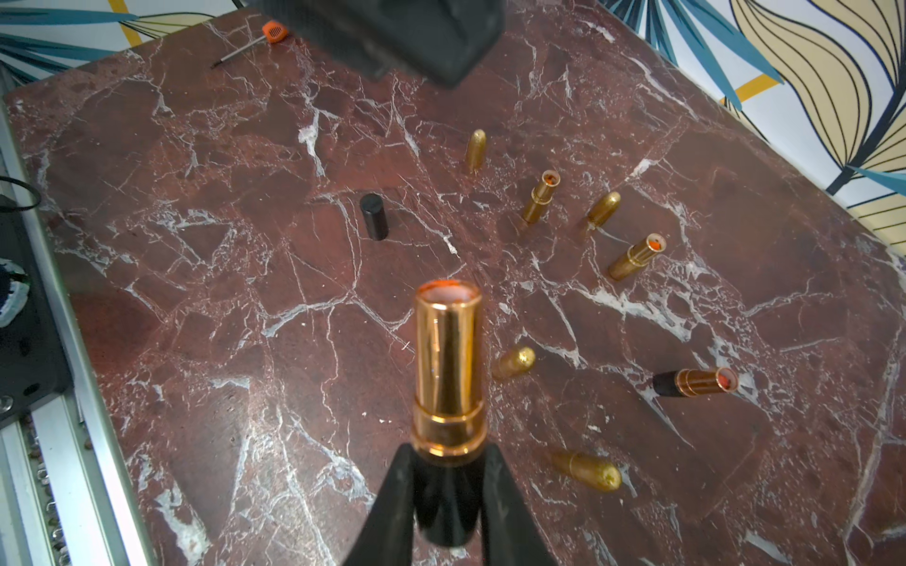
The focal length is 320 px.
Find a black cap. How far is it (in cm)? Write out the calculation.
Pixel: (373, 203)
Edges: (369, 193), (378, 240)
Span in pixels = sqrt((378 - 369)^2 + (240 - 193)^2) = 48 px
True span ≈ 4.4 cm
Distance = focal length * true span / span in pixels = 320 * 4.4 / 48 = 29.3 cm
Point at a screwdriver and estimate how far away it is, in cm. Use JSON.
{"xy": [272, 34], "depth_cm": 39.2}
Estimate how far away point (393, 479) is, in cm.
7.8
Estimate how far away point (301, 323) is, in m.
0.283
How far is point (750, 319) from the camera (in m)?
0.311
